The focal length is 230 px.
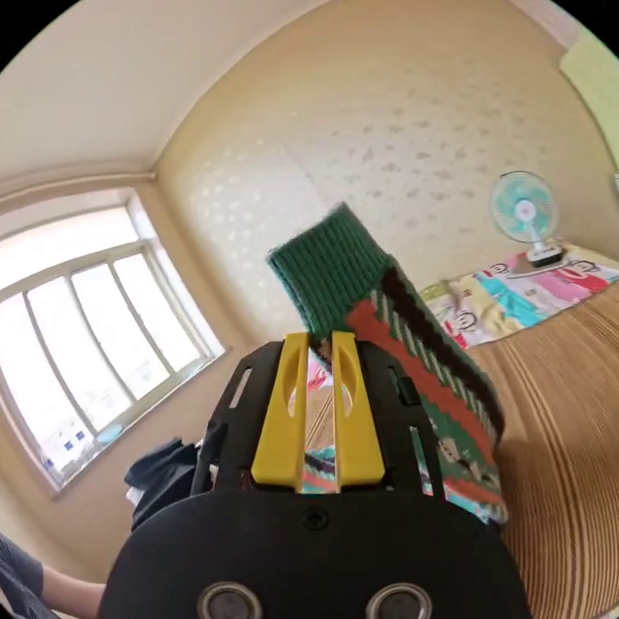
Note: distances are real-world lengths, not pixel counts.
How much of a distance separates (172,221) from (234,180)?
0.931 m

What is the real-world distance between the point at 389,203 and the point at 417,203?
16.9 cm

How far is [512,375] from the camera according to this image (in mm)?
468

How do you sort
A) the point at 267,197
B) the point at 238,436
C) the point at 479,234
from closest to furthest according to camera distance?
the point at 238,436
the point at 479,234
the point at 267,197

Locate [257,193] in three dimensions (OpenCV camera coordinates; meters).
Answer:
(-0.400, -0.908, 1.679)

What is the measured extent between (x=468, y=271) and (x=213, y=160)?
217.2cm

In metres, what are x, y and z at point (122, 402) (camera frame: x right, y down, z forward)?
(-1.405, 0.631, 1.295)

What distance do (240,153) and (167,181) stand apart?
104.9 cm

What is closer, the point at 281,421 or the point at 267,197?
the point at 281,421

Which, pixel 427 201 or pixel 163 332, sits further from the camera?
pixel 163 332

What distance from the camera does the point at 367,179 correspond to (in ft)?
4.386

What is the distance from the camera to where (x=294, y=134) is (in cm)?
141.1

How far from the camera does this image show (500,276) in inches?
39.23

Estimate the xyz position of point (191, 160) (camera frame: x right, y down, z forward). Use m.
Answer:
(-1.112, -1.453, 1.828)

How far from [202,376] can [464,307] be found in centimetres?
187.9

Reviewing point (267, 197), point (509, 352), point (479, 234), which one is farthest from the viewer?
point (267, 197)

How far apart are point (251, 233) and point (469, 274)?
1.620 meters

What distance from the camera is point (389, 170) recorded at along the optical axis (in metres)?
1.264

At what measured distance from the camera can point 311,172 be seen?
1.464m

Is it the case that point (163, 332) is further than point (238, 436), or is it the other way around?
point (163, 332)

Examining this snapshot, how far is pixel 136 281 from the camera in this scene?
1.867 meters

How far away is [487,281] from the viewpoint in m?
1.053

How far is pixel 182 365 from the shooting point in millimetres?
1818
